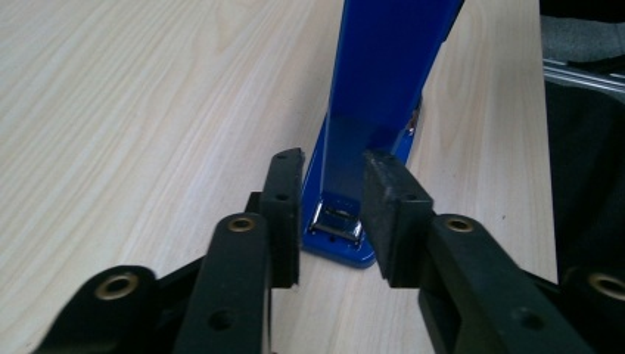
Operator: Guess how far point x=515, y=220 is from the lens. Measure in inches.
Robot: 7.2
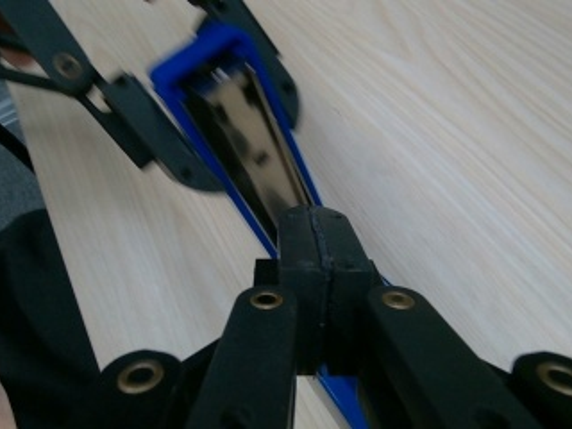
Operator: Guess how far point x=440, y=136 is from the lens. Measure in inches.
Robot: 8.7
